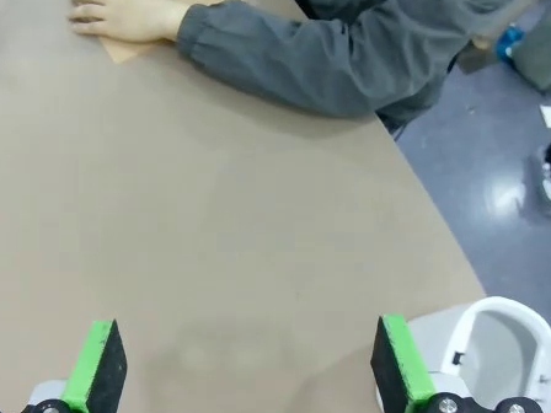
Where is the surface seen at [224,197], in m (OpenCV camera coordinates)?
(-0.056, -0.010, 0.490)

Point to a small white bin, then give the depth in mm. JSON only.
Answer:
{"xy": [502, 359], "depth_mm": 412}

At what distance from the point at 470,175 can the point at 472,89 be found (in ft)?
1.460

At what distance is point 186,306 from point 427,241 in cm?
28.7

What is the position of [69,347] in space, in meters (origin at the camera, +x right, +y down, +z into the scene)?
(-0.208, 0.144, 0.406)

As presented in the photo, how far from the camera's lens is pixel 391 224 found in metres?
0.512

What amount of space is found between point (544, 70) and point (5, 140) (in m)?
2.129

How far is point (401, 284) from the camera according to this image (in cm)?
48.9

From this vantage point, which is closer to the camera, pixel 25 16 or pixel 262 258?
pixel 262 258

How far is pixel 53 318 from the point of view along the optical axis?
413mm

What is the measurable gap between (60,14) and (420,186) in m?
0.542

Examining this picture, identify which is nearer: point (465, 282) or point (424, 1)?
point (424, 1)

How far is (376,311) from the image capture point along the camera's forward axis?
473 mm

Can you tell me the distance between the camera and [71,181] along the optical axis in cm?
46.5

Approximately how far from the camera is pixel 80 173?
18.50 inches

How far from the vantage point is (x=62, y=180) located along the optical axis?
46.4 centimetres

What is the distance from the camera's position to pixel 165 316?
0.435 m

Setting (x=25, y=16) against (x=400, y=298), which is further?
(x=25, y=16)
